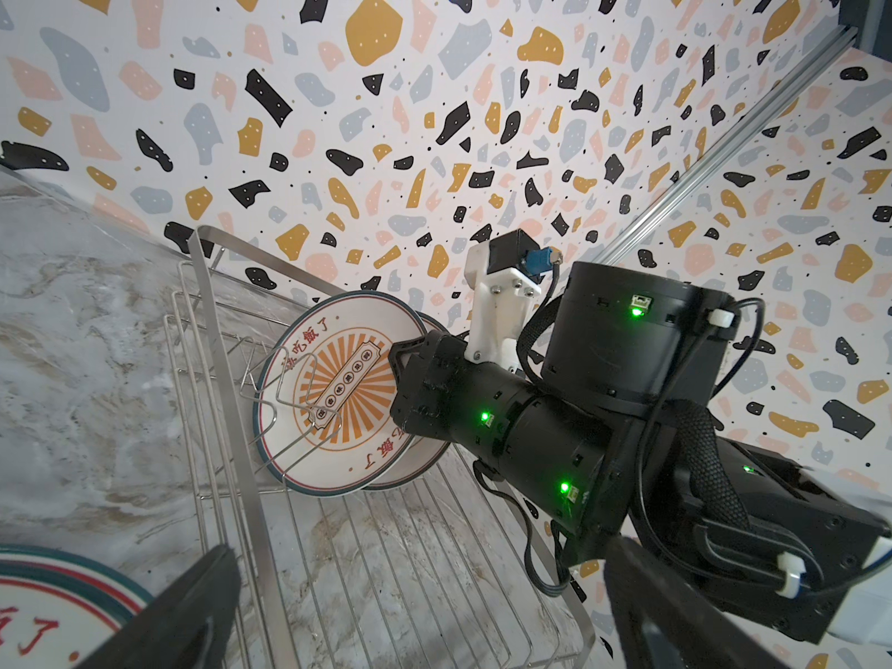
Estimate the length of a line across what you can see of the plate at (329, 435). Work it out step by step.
Actual size ≈ 17.8 cm
Edge pixels: (322, 495), (349, 293)
Size in the image = √((349 − 322)² + (495 − 293)²) = 204 px
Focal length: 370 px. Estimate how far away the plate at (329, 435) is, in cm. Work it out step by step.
Depth = focal length × actual size ÷ size in the image = 370 × 17.8 ÷ 204 = 32.3 cm
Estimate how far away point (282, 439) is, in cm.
33.6
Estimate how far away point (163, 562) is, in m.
0.240
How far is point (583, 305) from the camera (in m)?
0.173
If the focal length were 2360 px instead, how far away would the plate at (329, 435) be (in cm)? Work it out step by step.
Depth = focal length × actual size ÷ size in the image = 2360 × 17.8 ÷ 204 = 205.9 cm
